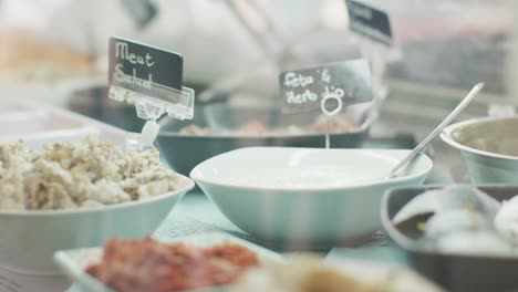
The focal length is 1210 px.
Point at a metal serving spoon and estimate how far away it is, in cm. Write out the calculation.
Position in the image: (437, 129)
Edges: (387, 178), (483, 84)
Apparent span = √((483 - 387)² + (178 - 84)²) = 134 px
True span ≈ 15.0 cm
Depth = focal length × true span / apparent span = 1210 × 15.0 / 134 = 135.4 cm
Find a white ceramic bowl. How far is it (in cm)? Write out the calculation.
Position in the image: (303, 191)
Edges: (206, 194), (423, 180)
Apparent span = √((423 - 206)² + (194 - 180)²) = 217 px
True span ≈ 22.8 cm
Depth = focal length × true span / apparent span = 1210 × 22.8 / 217 = 127.1 cm
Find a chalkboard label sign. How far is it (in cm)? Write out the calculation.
Position in the image: (325, 86)
Edges: (281, 94), (370, 79)
Apparent span = √((370 - 281)² + (94 - 79)²) = 90 px
True span ≈ 10.9 cm
Depth = focal length × true span / apparent span = 1210 × 10.9 / 90 = 146.5 cm
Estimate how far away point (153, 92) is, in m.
1.40
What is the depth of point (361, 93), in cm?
146.0
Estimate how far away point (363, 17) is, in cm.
164.0
